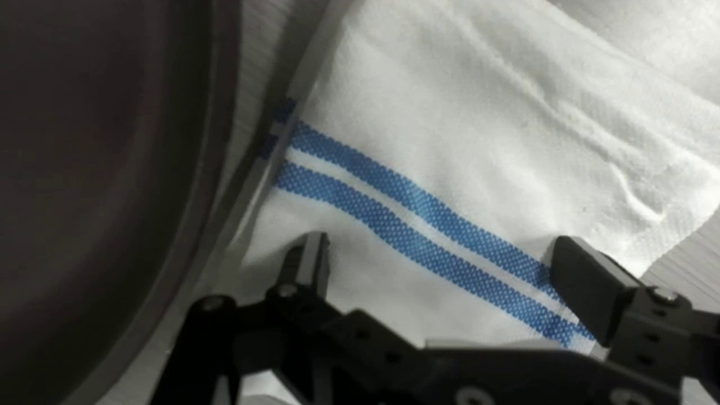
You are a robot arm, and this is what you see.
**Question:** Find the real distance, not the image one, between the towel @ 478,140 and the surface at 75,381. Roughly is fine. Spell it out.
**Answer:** Six inches

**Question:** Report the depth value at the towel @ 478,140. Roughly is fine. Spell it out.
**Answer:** Six inches

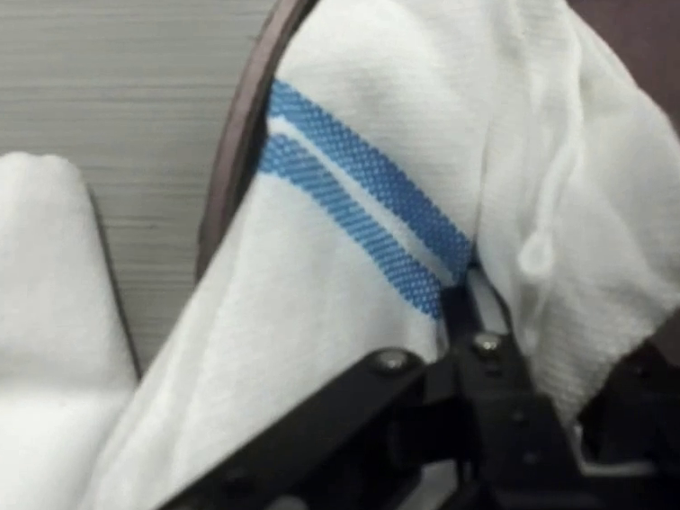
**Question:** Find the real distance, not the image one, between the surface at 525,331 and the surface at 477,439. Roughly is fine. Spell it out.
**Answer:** Two inches

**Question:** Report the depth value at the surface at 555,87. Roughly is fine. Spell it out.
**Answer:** Six inches

